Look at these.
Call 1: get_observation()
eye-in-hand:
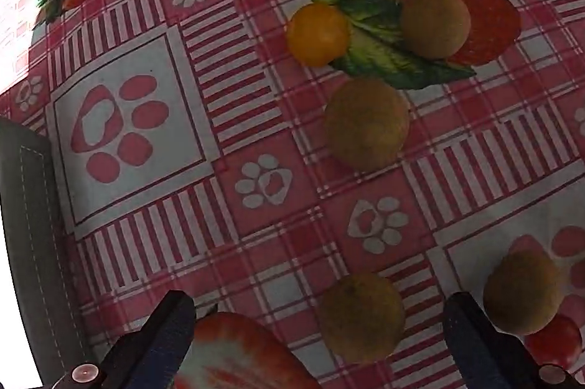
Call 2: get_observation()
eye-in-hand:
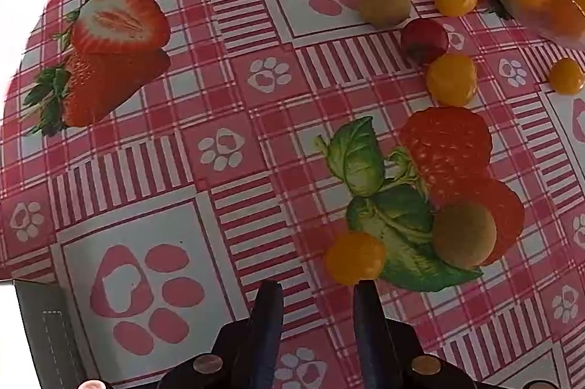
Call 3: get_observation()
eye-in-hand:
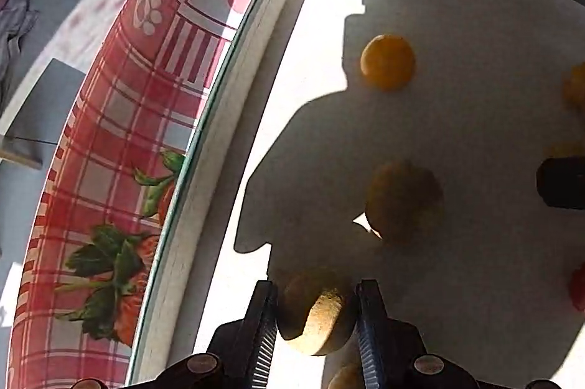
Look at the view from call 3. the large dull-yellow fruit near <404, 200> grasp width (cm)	2.7
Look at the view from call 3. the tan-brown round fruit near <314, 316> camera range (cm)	10.8
